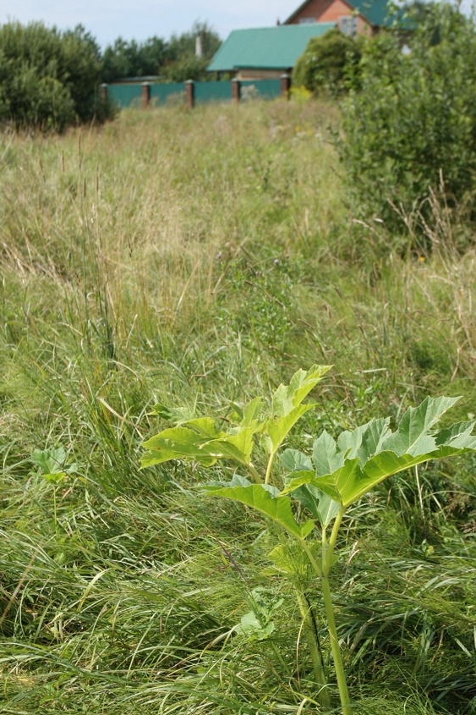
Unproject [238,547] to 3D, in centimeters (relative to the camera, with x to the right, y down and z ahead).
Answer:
(0, 57, 241)

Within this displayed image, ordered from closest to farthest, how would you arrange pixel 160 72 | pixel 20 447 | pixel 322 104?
pixel 20 447 → pixel 322 104 → pixel 160 72

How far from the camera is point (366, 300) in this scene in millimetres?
4561

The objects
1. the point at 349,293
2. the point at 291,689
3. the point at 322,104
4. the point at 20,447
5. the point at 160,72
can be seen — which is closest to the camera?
the point at 291,689

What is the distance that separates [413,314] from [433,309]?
0.26 m

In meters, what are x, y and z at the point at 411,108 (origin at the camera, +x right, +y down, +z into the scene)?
(1.24, -1.78, 5.93)

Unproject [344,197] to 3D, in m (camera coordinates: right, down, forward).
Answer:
(0.84, -1.26, 6.52)

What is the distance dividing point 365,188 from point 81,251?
2.84 m

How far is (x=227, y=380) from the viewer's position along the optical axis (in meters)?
3.40

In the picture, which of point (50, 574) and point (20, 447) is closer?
point (50, 574)

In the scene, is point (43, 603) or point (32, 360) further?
point (32, 360)

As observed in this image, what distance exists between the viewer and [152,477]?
282cm

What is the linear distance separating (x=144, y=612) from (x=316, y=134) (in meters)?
7.91

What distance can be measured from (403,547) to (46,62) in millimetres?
14066

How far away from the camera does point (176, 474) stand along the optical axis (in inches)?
114

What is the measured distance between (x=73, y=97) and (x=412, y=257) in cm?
1095

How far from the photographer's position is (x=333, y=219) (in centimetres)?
647

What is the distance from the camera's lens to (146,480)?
2815 mm

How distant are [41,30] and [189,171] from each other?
851 centimetres

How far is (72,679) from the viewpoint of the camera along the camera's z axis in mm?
2030

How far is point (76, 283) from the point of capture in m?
3.99

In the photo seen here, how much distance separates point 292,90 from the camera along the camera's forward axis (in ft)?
68.1

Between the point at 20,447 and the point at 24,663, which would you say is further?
the point at 20,447
